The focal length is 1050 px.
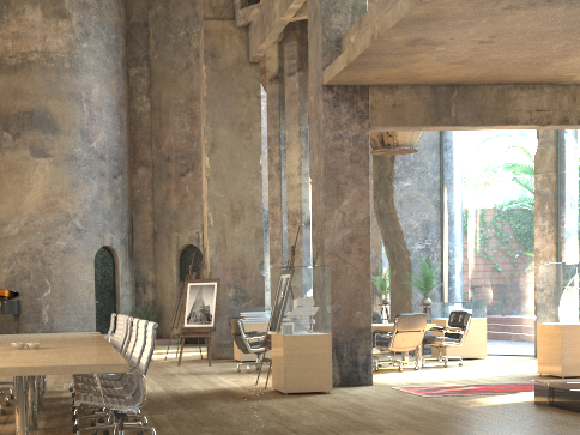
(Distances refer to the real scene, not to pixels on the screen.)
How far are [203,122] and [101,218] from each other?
7092 millimetres

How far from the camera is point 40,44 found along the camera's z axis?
86.8ft

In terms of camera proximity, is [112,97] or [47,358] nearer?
[47,358]

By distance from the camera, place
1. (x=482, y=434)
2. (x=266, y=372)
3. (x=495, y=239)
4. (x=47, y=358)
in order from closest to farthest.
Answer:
(x=47, y=358)
(x=482, y=434)
(x=266, y=372)
(x=495, y=239)

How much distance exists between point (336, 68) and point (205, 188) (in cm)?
787

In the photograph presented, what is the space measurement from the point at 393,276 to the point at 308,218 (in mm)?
2666

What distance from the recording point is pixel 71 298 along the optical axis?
86.0 ft

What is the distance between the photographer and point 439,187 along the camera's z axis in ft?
68.6

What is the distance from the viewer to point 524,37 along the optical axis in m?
11.8

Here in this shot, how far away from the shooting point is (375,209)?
2185cm

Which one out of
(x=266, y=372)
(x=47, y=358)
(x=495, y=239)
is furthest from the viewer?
(x=495, y=239)

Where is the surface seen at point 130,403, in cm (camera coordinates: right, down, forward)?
(-117, 135, 756)

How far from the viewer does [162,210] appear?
2819cm

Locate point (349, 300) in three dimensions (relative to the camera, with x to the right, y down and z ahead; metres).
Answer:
(0.76, 1.07, 13.73)

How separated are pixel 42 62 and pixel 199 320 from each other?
420 inches

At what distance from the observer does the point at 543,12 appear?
35.5ft

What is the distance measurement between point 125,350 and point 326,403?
2583 mm

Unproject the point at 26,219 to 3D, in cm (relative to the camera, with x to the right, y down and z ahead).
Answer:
(-655, 3, 2605)

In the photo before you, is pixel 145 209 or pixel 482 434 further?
pixel 145 209

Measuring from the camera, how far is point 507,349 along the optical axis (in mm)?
32992

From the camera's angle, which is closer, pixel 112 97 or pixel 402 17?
pixel 402 17

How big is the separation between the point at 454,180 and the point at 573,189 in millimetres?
3629

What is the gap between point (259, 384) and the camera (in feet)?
46.9
